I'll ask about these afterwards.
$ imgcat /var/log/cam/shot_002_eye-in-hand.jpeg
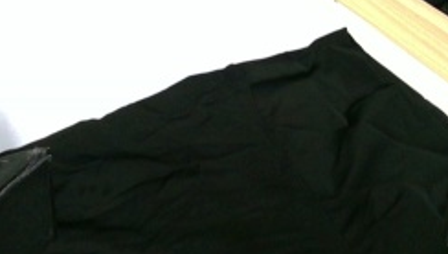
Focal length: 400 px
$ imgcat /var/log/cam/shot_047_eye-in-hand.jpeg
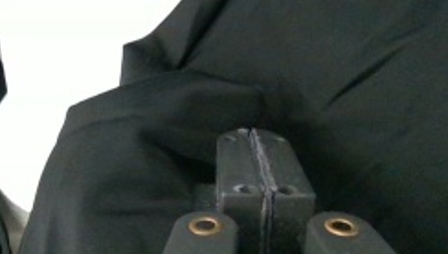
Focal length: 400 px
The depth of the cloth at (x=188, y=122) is 140mm.
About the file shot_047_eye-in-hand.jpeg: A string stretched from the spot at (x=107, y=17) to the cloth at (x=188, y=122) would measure 76mm.
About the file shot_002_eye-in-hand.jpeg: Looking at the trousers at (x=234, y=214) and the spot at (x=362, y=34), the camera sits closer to the trousers at (x=234, y=214).
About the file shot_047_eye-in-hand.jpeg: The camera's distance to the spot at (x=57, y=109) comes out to 182mm.
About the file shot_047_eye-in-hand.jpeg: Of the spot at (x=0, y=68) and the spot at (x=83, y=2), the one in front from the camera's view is the spot at (x=83, y=2).
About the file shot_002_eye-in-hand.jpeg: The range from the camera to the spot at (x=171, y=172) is 265mm.
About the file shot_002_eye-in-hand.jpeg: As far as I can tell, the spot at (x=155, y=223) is 244mm from the camera.
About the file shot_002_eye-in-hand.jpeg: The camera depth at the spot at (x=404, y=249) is 231mm.
